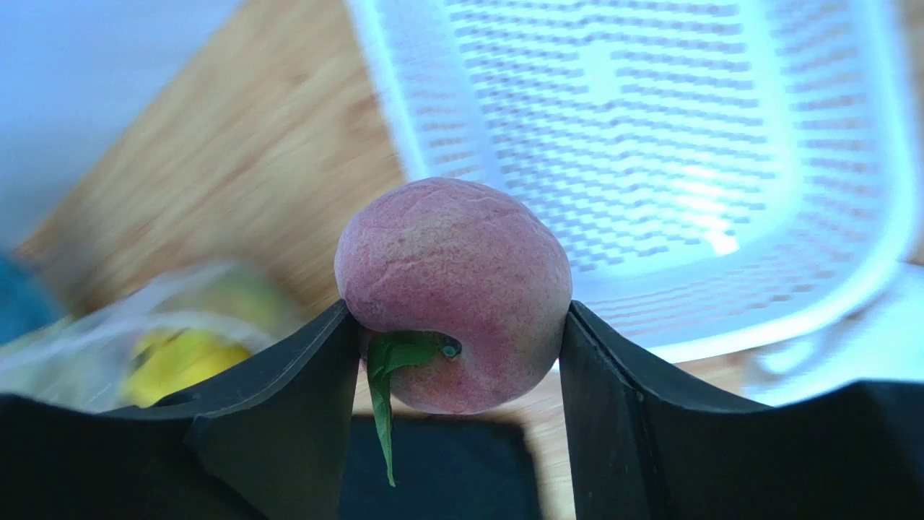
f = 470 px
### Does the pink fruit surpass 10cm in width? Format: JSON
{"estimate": false}

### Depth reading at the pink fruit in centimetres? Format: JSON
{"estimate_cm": 11.7}

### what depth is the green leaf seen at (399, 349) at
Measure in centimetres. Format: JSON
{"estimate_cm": 13.1}

